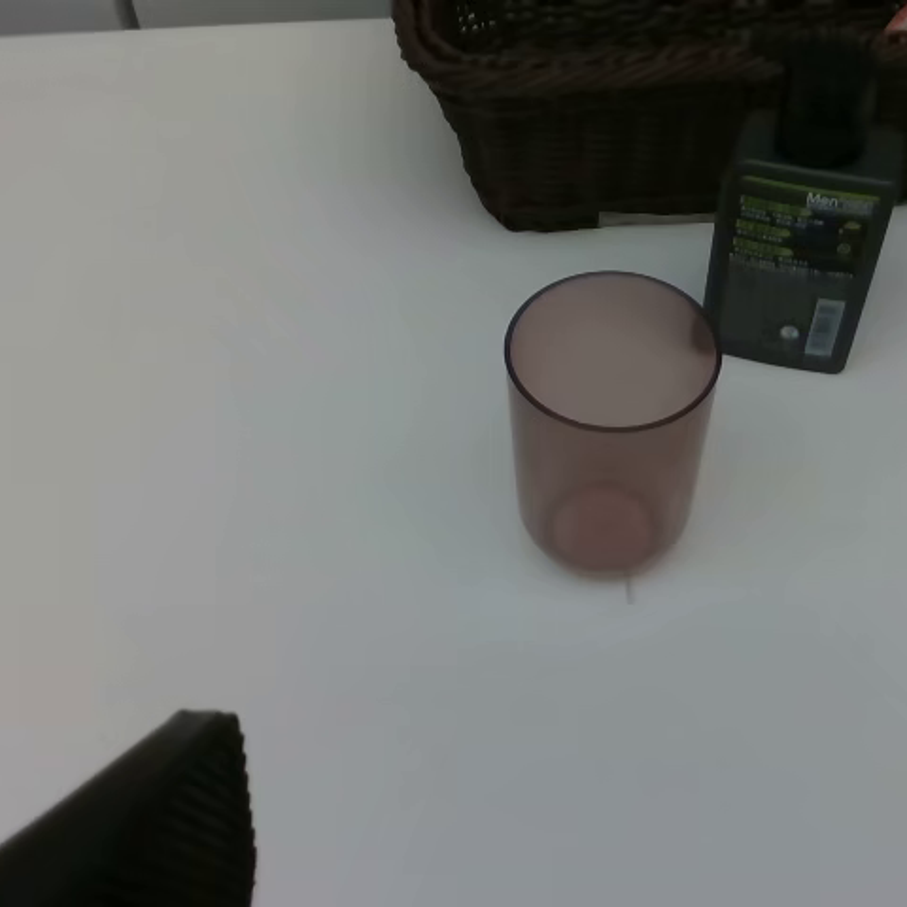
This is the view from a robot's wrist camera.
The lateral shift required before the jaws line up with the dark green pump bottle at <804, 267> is 0.08 m to the right.
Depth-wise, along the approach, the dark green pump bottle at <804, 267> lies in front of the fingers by 0.33 m.
